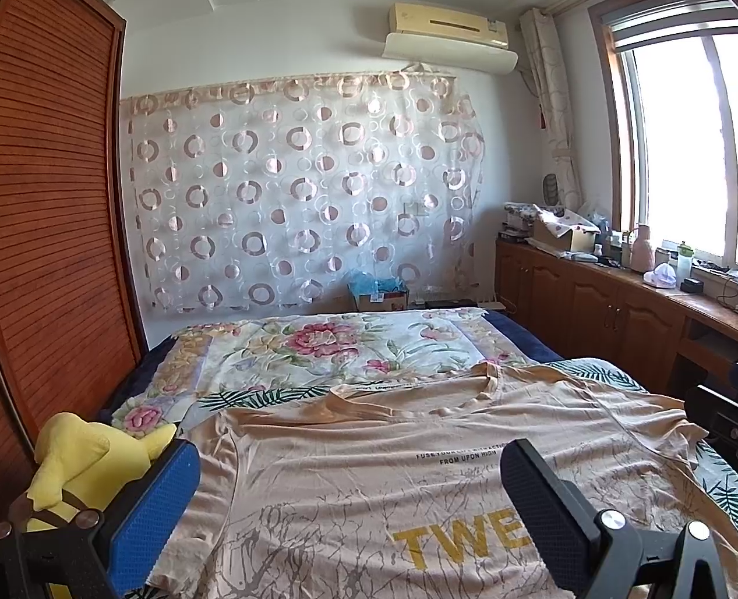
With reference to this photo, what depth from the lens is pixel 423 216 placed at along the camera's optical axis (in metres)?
2.158

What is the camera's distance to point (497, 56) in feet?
5.838

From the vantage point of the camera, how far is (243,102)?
1.790 m

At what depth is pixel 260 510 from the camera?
0.856 feet

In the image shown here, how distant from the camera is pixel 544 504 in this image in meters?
0.070

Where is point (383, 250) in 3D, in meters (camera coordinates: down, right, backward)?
(-0.303, 0.089, -2.186)

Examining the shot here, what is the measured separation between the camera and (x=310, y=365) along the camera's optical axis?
1126 mm

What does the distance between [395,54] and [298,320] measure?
5.520 ft

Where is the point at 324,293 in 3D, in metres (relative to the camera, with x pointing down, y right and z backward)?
(-0.037, -0.268, -2.180)

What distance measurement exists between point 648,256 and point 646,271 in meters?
0.072

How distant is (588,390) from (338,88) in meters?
2.057

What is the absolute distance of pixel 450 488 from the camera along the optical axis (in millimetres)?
291

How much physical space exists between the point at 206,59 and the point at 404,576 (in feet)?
8.036

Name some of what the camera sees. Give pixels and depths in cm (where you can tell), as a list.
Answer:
- wooden wardrobe (9, 244)
- floral bedspread (335, 348): 124.5 cm
- peach T-shirt (358, 511): 26.9 cm
- yellow plush toy (84, 471): 37.0 cm

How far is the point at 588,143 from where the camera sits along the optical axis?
173.7 centimetres

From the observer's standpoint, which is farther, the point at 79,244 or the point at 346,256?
the point at 346,256

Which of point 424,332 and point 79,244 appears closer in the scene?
point 79,244

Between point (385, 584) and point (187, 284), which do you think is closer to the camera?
point (385, 584)
